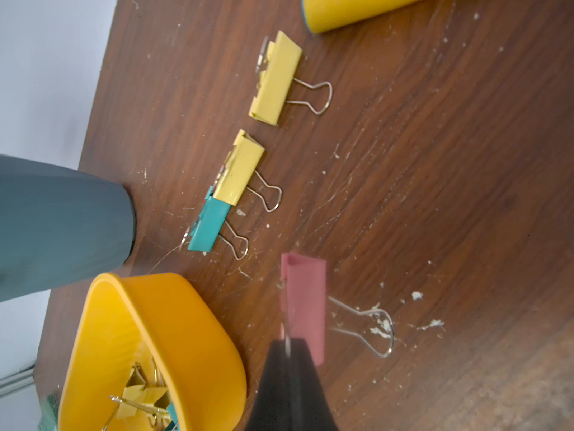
**Question:** What's nearer the camera in this picture, the spot at pixel x=351, y=400 or the spot at pixel x=457, y=103?
**Answer:** spot at pixel x=457, y=103

**Question:** Give the 3D distance separating the spot at pixel x=532, y=258 and the spot at pixel x=95, y=405. I need it in millimetres. Roughly is fine.
**Answer:** 419

**Question:** Has the spot at pixel x=511, y=312 got more than 60 mm of space between it and the camera? (yes/no)
**Answer:** Yes

**Question:** Say the depth of the spot at pixel x=461, y=260. I need it in millimetres. Roughly is fine.
**Answer:** 123

**Question:** What is the true 3D distance from the spot at pixel x=511, y=312 to the spot at pixel x=128, y=58? I need it in millimetres. Roughly is fine.
**Answer:** 445

**Question:** Farther one, the spot at pixel x=128, y=58 or the spot at pixel x=95, y=405?
**Answer:** spot at pixel x=128, y=58

**Question:** How much distance separates the camera from the spot at pixel x=532, y=258? I need it in millimetres. Roughly is fine.
**Answer:** 110

